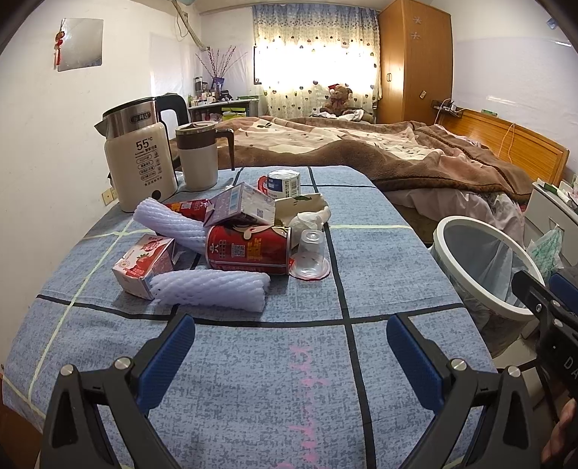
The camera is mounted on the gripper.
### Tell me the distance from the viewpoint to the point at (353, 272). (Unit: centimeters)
24.9

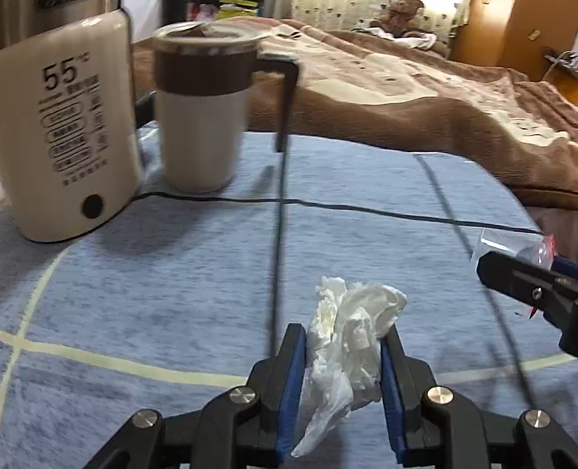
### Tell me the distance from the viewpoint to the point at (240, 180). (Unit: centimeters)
29.9

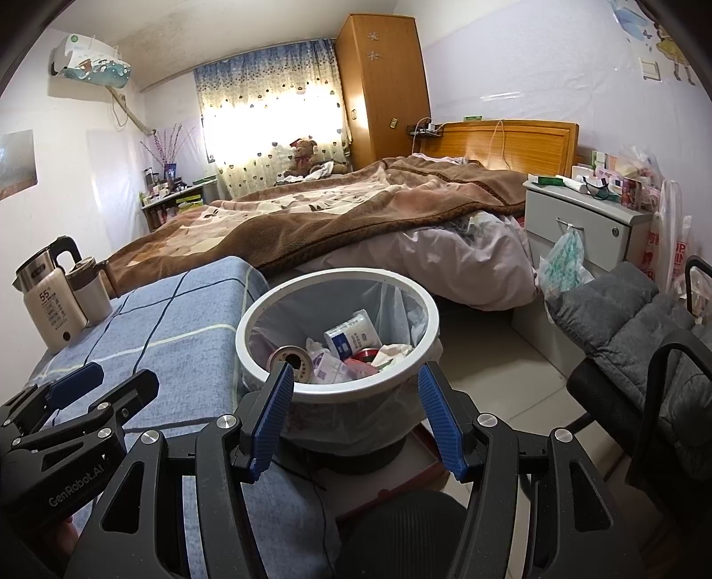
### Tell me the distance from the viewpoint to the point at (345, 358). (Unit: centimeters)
36.9

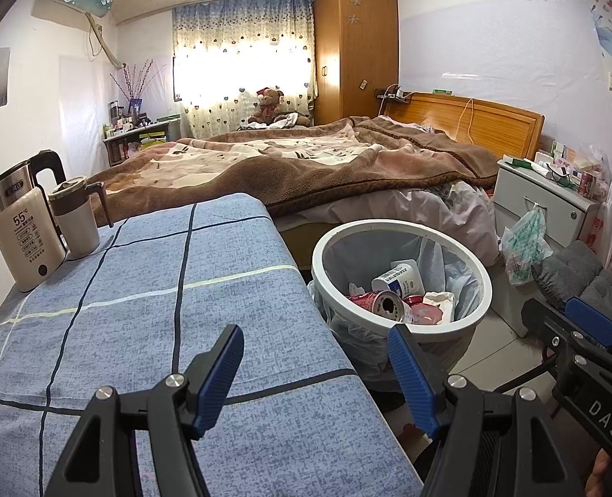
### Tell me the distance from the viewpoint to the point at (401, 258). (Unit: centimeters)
42.3

